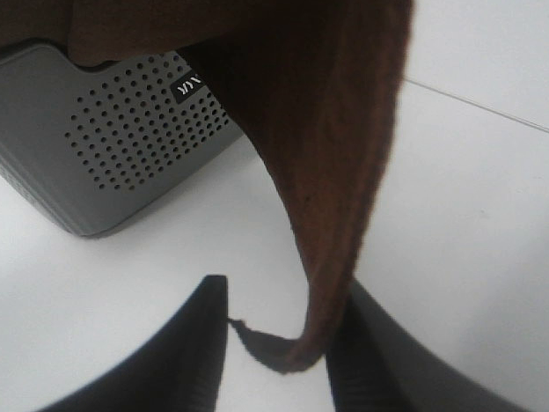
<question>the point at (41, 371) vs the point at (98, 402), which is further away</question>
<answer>The point at (41, 371).</answer>
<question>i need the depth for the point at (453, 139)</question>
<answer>0.383 m.</answer>
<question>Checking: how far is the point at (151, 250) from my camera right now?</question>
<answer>0.347 m.</answer>
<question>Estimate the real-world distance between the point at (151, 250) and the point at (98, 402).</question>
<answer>0.293 m.</answer>
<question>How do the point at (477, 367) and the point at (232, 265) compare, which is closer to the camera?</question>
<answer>The point at (477, 367).</answer>
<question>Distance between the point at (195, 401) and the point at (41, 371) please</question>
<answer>0.278 m.</answer>
